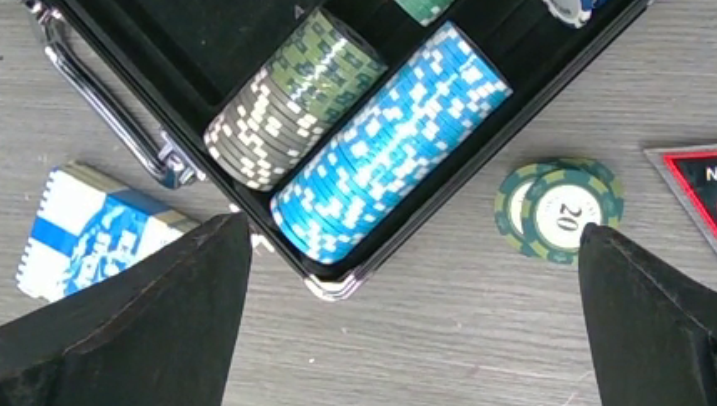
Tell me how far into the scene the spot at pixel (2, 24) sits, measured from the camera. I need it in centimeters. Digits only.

39.1

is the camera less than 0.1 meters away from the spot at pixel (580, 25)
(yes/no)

No

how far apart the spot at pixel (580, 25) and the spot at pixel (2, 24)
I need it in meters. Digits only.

0.299

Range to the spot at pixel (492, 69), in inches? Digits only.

11.1

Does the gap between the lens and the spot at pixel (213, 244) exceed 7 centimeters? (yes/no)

Yes

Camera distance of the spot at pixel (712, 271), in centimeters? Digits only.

30.2

